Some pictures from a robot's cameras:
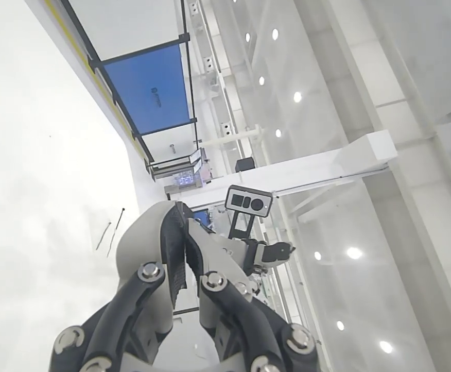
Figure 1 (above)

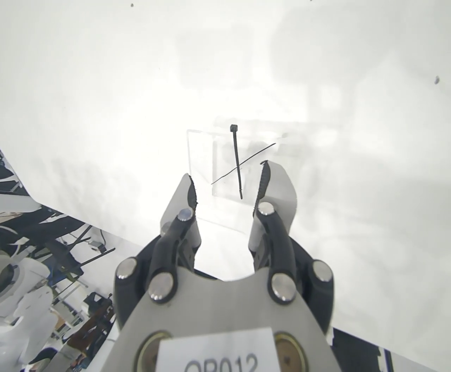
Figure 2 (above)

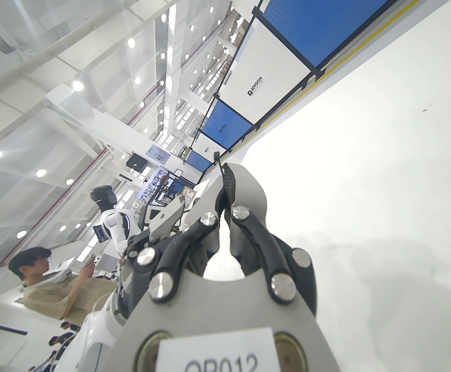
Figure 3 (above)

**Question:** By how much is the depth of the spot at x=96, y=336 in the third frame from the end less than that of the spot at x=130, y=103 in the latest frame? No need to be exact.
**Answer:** 4.8 m

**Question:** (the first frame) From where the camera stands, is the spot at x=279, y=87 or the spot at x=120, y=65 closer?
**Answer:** the spot at x=120, y=65

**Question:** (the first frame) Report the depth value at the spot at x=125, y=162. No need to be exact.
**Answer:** 0.7 m

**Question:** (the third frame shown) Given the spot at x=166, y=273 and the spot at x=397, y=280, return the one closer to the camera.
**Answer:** the spot at x=166, y=273

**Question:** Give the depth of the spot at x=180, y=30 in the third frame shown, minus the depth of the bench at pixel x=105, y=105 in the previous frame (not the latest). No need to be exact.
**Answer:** 4.0 m

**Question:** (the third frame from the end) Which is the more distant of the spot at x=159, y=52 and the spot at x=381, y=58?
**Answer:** the spot at x=381, y=58

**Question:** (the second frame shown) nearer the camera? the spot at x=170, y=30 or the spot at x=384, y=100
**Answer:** the spot at x=384, y=100

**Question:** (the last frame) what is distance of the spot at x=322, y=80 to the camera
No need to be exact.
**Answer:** 1.9 m

